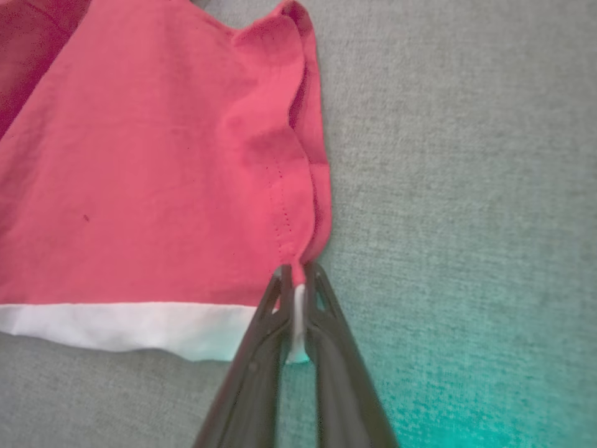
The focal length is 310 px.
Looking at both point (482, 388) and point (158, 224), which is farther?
point (158, 224)

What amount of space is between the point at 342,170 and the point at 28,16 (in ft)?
0.66

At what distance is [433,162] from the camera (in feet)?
0.35

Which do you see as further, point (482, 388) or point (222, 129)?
point (222, 129)

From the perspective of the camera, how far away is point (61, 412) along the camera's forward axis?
106 mm

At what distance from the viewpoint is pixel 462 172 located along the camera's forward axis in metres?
0.10

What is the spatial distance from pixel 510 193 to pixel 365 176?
0.05 meters

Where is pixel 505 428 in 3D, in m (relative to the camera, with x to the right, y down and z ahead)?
(0.055, 0.054, 0.075)

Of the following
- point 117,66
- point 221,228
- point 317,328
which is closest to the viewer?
point 317,328

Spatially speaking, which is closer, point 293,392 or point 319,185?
point 293,392

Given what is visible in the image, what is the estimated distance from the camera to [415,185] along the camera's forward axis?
0.11 meters

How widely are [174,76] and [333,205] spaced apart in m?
0.09

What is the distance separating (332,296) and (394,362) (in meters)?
0.03

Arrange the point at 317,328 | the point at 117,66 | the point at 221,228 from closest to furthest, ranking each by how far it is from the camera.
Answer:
the point at 317,328
the point at 221,228
the point at 117,66

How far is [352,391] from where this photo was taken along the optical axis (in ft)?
0.19

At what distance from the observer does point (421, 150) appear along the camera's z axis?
11.0 cm

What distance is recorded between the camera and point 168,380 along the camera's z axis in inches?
3.94

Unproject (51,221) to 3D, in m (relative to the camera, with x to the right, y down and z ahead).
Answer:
(-0.104, -0.001, 0.125)

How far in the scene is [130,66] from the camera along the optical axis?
13.6cm

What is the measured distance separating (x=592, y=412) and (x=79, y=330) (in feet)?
0.52

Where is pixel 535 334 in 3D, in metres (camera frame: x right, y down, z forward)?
(0.066, 0.030, 0.081)

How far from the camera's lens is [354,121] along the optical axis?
122mm
